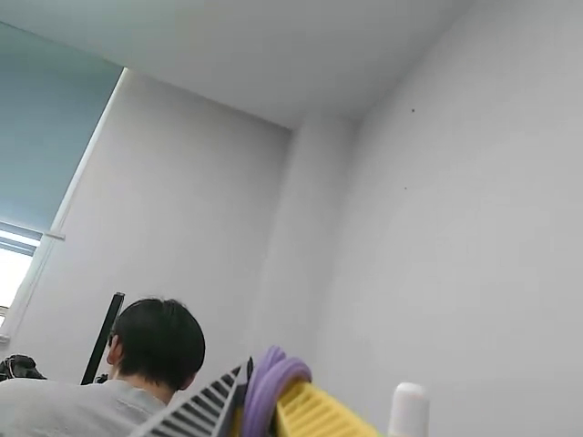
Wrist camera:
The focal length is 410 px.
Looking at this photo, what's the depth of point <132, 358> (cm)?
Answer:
Approximately 71.4 cm.
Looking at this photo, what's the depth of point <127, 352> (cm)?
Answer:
Approximately 71.8 cm.
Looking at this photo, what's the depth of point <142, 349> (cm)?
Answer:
Approximately 72.0 cm.
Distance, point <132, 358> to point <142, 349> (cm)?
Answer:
Around 2.1 cm.
